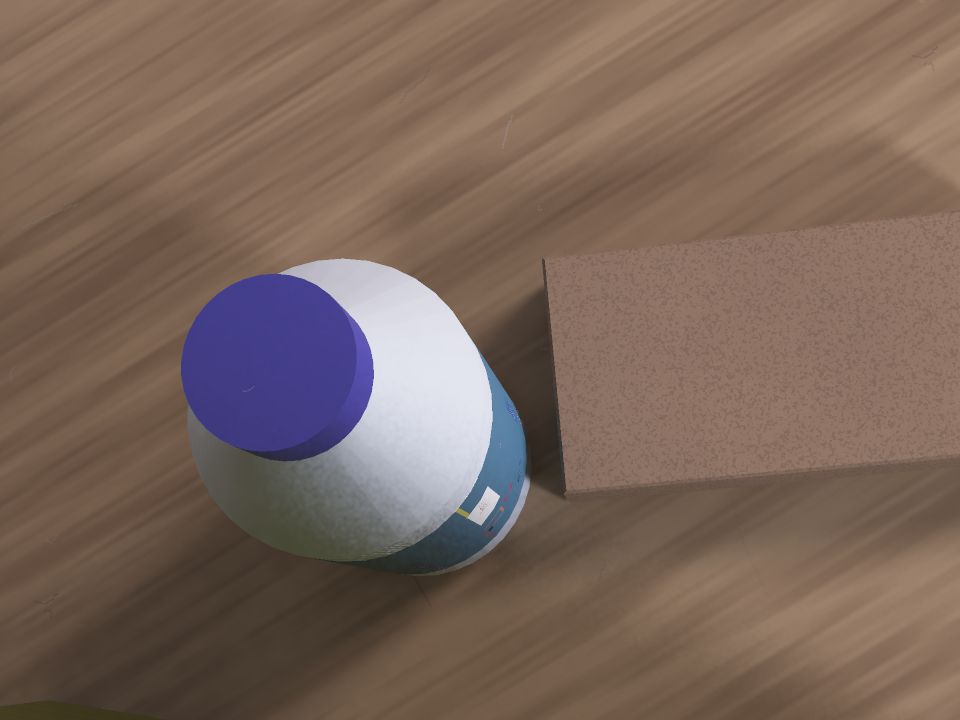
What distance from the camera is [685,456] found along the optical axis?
0.31 metres

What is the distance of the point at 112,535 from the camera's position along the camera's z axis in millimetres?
355

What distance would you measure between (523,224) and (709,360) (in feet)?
0.23

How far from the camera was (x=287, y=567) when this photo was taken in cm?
34.6

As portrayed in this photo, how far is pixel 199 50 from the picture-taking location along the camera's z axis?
382 millimetres

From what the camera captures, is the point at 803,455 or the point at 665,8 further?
the point at 665,8

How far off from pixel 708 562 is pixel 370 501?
0.13 metres

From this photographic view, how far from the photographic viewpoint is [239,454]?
0.23 m

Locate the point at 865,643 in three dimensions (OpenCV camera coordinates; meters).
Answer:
(0.098, 0.072, 0.322)

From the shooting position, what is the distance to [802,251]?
31.9 cm

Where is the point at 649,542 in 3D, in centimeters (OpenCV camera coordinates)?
(4.5, 4.8, 33.4)

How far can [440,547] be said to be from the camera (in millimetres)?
281

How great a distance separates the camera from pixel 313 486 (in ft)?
0.75

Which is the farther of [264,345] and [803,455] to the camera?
[803,455]

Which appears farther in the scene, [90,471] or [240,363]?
[90,471]

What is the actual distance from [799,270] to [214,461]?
158mm

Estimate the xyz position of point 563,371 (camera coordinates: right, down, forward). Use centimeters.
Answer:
(2.1, 0.3, 32.1)

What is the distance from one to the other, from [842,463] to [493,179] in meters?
0.13

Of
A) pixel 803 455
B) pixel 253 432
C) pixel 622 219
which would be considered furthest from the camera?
pixel 622 219

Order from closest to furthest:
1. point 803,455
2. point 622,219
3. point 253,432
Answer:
point 253,432
point 803,455
point 622,219

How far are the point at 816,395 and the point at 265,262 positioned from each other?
0.521 feet

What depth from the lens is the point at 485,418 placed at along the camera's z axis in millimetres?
250
